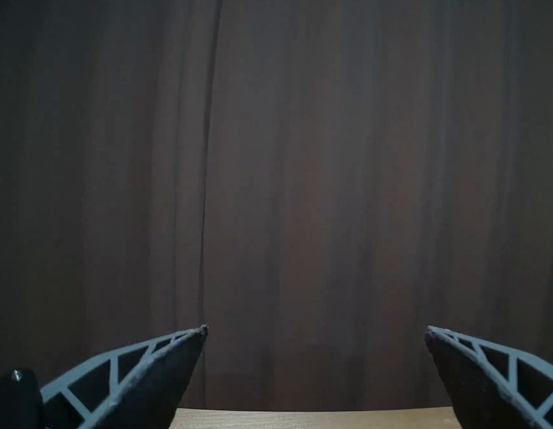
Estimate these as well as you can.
Depth of the surface at (116, 325) from the viewer? -> about 0.818 meters
i need the depth for the surface at (133, 314) -> about 0.817 meters
Of the surface at (233, 425) and the surface at (73, 376), which sits deeper in the scene? -> the surface at (233, 425)
How much distance separates the camera from the surface at (550, 292)? -> about 0.772 meters
Please report the distance between the lens and the surface at (361, 125). -> about 0.790 meters
Give the depth of the surface at (352, 251) relative to the camera. -> about 0.810 meters
